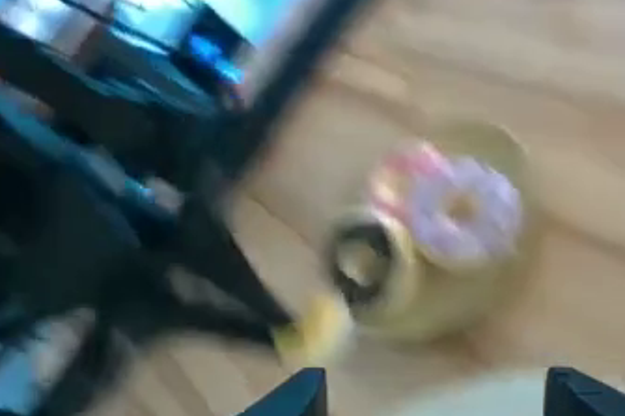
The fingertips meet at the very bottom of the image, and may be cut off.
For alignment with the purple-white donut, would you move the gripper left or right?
Confirmed: right.
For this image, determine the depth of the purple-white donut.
Close to 43.7 centimeters.
